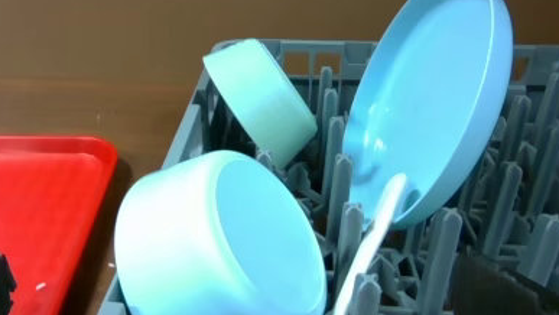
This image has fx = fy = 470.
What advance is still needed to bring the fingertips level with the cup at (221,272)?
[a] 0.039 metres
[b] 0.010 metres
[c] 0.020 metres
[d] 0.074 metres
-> d
